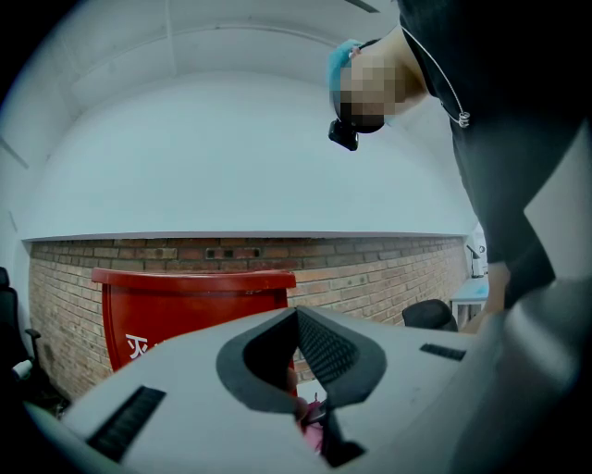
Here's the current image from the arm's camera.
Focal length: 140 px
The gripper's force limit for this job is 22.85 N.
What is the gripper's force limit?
22.85 N
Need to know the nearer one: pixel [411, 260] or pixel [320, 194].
pixel [320, 194]
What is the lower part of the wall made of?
It seems to be made of bricks.
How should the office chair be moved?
Hold it by the backrest or armrest and roll it slowly, keeping clear of people and furniture.
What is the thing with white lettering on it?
A glossy red panel
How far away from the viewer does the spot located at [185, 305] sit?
149mm
